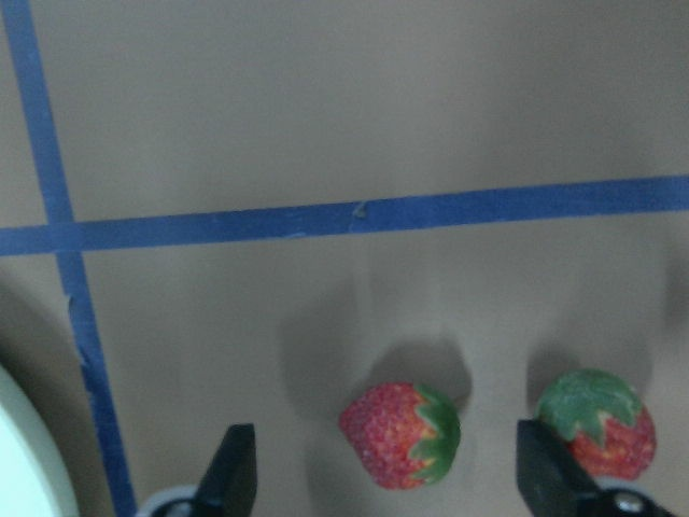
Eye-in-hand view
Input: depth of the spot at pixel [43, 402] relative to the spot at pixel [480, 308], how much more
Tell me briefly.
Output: By about 1.1 in.
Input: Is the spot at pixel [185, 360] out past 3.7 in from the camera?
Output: yes
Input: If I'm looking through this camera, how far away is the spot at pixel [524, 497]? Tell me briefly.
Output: It's roughly 5.6 in from the lens.
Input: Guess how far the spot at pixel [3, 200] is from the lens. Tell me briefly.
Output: 6.5 in from the camera.
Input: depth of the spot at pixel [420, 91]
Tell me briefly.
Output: The spot at pixel [420, 91] sits about 5.5 in away.
